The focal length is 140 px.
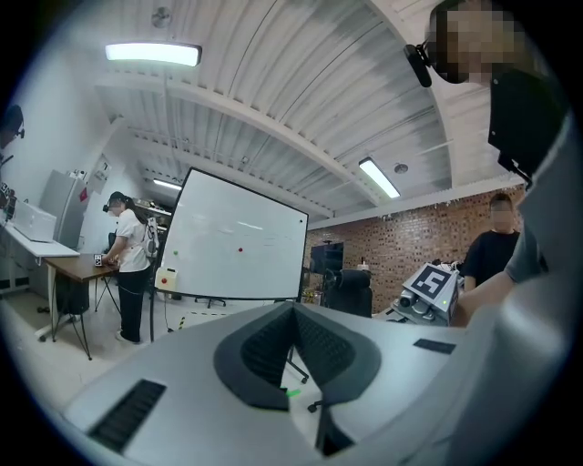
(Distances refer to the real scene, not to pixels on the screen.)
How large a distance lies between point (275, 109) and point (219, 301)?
4.36m

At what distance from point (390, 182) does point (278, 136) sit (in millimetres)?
2193

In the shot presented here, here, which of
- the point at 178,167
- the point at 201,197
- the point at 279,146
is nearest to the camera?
the point at 201,197

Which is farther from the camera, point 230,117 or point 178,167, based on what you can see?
point 178,167

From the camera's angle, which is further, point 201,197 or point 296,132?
point 296,132

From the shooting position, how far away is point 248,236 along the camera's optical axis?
1.25m

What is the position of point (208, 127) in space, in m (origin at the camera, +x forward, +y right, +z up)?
(2.037, -1.665, 1.918)

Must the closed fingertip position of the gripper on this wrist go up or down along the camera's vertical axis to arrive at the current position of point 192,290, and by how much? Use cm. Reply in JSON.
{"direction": "down", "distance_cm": 43.8}

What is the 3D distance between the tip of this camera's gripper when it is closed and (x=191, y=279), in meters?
1.18

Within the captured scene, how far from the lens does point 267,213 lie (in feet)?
4.65

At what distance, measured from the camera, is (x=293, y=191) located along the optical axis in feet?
13.84

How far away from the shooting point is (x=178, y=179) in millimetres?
3753

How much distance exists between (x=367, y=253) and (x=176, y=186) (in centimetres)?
597.7

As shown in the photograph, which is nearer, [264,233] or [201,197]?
[201,197]

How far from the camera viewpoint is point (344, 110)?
1.59 meters

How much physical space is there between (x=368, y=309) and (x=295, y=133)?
2.75m

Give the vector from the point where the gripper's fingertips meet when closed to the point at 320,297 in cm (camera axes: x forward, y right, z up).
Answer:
(381.0, 75.7, -207.3)

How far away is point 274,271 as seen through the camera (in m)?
1.36

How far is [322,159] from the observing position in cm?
241.1

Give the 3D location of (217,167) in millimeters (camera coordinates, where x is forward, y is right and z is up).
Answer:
(3088, -1985, 1532)

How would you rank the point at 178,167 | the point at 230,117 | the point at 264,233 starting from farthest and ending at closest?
the point at 178,167
the point at 230,117
the point at 264,233

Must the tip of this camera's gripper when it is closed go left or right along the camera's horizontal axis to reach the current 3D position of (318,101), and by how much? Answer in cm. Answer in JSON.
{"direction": "right", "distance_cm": 31.9}

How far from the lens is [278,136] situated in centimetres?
198.0

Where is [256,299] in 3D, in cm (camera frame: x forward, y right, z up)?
(119.5, -36.7, -68.5)

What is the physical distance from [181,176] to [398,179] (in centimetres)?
631.0

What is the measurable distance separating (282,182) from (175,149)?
298.2 cm

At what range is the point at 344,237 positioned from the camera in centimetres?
441.9
